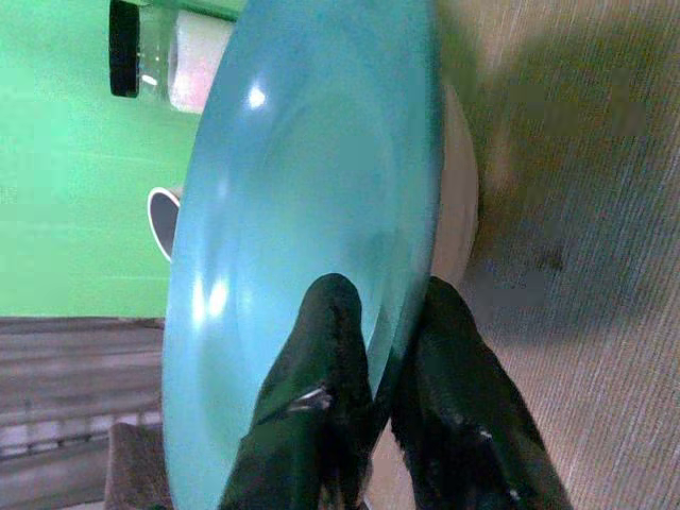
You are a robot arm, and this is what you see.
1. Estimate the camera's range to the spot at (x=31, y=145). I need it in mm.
523 mm
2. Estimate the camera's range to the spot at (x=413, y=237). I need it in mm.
70 mm
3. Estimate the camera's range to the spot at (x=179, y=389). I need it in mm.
219 mm
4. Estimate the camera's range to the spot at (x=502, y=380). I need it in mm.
64 mm
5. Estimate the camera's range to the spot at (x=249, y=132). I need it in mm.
217 mm
